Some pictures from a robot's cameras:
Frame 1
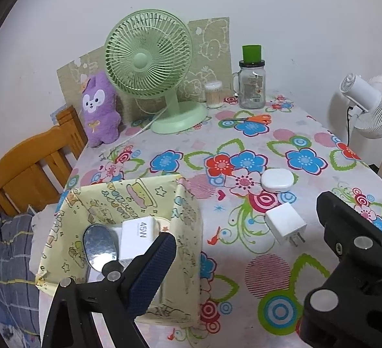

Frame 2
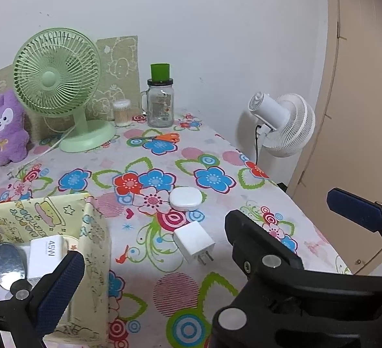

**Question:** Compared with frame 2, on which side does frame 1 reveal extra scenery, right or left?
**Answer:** left

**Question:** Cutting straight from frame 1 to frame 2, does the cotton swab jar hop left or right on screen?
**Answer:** left

